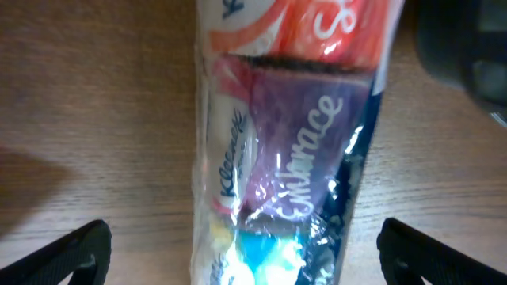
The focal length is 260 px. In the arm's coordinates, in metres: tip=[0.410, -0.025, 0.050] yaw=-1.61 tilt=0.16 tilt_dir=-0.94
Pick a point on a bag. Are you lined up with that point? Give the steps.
Bag: pixel (293, 54)
Spot straight below the gripper: (251, 234)
Offset right in the image ≈ 0.011 m
Offset up in the image ≈ 0.063 m
Image right, in the arm's axes = (cos(yaw), sin(yaw)) = (cos(-1.61), sin(-1.61)) = (-0.039, -0.999)
Image up, in the arm's axes = (-sin(yaw), cos(yaw)) = (0.999, -0.039)
Move = offset right × image right + offset up × image up = 0.011 × (-0.039, -0.999) + 0.063 × (0.999, -0.039) = (0.063, -0.013) m
Target = tip + move = (0.410, -0.025) + (0.063, -0.013) = (0.473, -0.038) m
Length of the move = √(0.063² + (-0.013)²) = 0.064 m
Lined up (within 0.02 m)? 0.064 ≥ 0.02, so no
